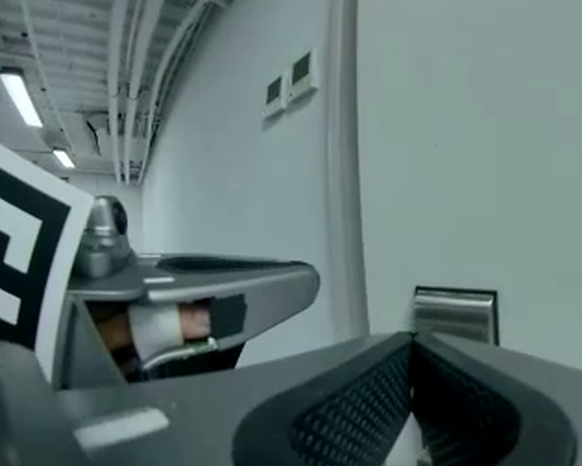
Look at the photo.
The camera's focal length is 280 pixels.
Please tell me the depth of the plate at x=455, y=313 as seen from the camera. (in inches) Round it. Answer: roughly 7 in
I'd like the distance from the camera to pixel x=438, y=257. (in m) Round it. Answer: roughly 0.20 m
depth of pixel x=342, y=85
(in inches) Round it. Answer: roughly 15 in
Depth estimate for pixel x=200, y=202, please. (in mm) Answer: roughly 1101 mm
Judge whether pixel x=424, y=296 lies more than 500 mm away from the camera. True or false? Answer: false
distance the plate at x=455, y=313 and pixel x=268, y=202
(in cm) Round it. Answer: roughly 47 cm
